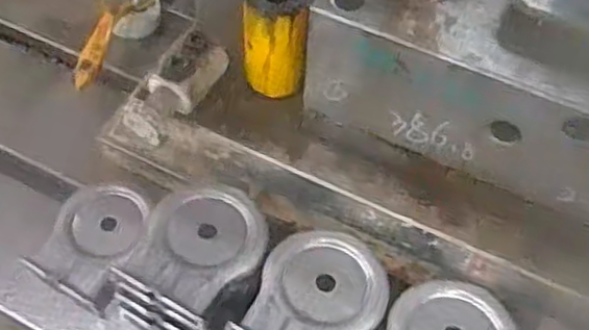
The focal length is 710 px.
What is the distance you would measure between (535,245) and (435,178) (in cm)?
8.8

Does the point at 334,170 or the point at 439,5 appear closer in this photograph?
the point at 439,5

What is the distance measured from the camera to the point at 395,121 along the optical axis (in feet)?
1.779

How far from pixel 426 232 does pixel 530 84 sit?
15.7 cm

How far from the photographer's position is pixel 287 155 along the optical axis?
0.604 metres

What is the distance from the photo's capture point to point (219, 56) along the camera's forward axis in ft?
1.998

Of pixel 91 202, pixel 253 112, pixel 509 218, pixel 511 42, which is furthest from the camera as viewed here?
pixel 91 202

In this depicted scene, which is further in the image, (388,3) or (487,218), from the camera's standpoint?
(487,218)

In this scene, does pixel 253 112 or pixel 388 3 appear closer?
pixel 388 3

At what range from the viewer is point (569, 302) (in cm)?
55.1

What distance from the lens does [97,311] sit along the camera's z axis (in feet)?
2.112

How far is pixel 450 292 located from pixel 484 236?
51mm

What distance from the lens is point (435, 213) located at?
0.563 metres

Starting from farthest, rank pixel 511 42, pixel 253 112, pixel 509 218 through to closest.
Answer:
1. pixel 253 112
2. pixel 509 218
3. pixel 511 42

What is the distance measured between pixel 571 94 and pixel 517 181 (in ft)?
0.304

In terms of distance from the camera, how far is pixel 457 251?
0.564 metres

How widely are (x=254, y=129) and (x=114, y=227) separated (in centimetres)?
17.5

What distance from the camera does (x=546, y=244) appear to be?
53.0cm

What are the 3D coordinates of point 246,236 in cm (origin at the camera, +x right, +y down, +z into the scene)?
(-4.0, 6.0, 59.4)

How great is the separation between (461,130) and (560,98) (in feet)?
0.265

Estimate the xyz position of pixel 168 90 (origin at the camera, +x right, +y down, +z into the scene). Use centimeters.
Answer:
(-10.7, -6.3, 59.8)

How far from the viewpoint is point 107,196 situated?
27.10 inches

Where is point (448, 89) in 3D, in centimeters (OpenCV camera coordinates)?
(10.7, -5.3, 49.8)
